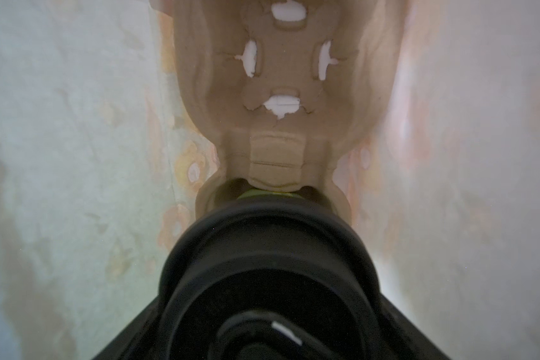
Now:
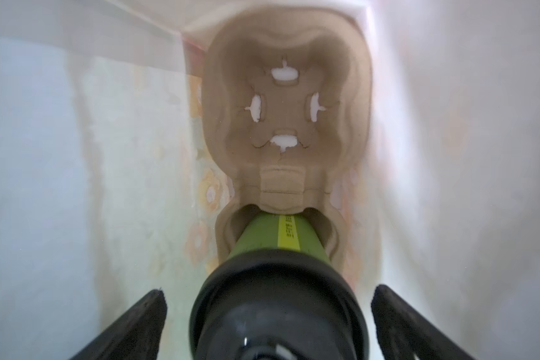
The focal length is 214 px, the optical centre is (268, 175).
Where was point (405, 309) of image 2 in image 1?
on the gripper
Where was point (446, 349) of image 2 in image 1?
on the gripper
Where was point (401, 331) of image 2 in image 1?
on the gripper
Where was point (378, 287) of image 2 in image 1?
moved
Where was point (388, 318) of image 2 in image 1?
on the gripper
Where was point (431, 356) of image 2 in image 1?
on the gripper
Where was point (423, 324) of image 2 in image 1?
on the gripper
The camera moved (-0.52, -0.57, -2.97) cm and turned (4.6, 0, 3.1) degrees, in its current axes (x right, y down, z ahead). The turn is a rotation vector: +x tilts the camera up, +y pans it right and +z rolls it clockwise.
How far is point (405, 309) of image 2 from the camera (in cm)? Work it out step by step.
Match in image 1: it moves with the camera, so can't triangulate
Depth ≈ 7.5 cm
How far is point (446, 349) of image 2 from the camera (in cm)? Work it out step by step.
Match in image 1: it moves with the camera, so can't triangulate
Depth ≈ 5.9 cm
